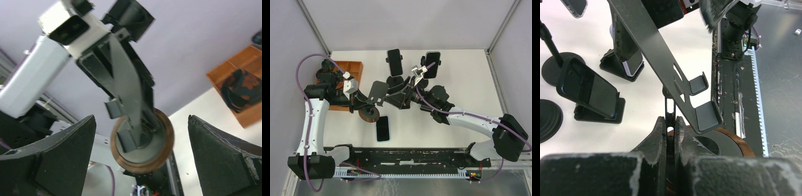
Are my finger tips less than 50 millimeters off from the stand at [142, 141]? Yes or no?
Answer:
No.
